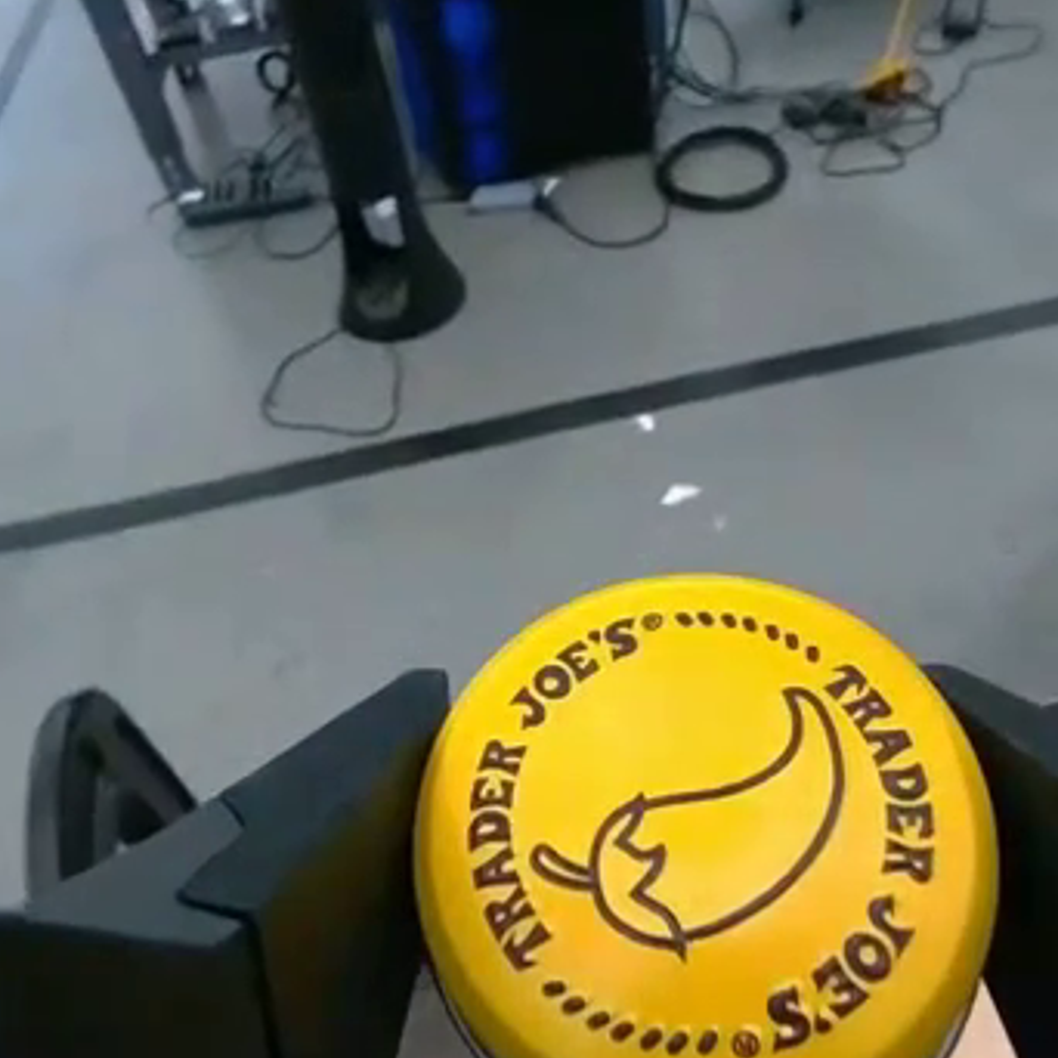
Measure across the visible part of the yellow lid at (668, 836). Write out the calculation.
True size ≈ 4.5 cm
Edge pixels: (416, 836), (991, 836)
Size in the image = 991 - 416 = 575 px
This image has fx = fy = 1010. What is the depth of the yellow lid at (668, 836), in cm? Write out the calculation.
Distance = focal length * true size / size in the image = 1010 * 4.5 / 575 = 7.9 cm
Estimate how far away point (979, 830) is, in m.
0.076
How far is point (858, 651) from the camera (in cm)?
8.5
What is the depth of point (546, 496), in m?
1.571
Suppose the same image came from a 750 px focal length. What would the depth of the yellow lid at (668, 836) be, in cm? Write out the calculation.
Distance = focal length * true size / size in the image = 750 * 4.5 / 575 = 5.9 cm
